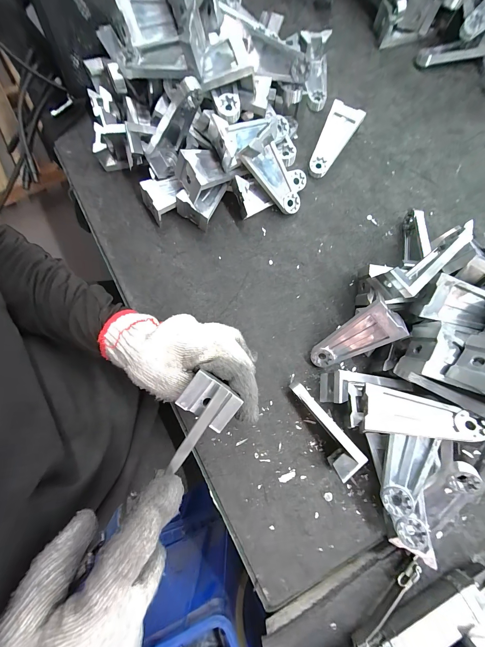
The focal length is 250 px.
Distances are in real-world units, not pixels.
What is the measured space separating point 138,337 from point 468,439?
29.3cm

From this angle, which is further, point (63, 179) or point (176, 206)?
point (63, 179)

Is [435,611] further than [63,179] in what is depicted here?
No

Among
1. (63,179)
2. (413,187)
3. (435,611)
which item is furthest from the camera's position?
(63,179)

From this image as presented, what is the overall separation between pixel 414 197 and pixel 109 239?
1.330 feet

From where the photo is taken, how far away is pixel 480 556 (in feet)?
0.824

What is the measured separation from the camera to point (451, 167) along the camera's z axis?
13.38 inches

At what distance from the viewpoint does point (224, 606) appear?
0.410m

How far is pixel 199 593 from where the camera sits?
46.4cm

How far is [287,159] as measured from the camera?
0.297m

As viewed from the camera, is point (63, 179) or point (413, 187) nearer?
point (413, 187)

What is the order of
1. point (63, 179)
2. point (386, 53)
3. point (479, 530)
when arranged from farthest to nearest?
1. point (63, 179)
2. point (386, 53)
3. point (479, 530)

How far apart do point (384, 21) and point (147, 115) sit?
1.246 feet

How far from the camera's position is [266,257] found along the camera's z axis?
1.034 ft

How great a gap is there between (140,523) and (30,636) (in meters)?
0.077

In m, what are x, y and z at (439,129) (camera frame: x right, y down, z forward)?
(0.280, -0.277, 0.354)

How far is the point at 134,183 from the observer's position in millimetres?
338

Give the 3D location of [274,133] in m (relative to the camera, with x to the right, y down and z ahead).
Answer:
(0.033, -0.197, 0.257)

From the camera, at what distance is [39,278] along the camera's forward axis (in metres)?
0.233

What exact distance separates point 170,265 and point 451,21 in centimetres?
56.8

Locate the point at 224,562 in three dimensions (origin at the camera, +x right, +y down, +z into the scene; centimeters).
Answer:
(-3.6, 49.2, 51.2)

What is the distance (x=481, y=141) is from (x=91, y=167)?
1.774 ft

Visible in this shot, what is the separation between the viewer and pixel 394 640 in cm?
21.7
